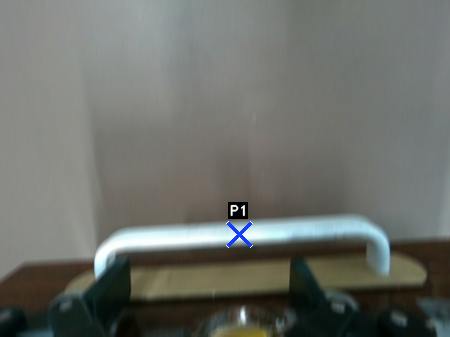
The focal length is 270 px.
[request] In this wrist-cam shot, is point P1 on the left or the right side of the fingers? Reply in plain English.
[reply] Right for point P1.
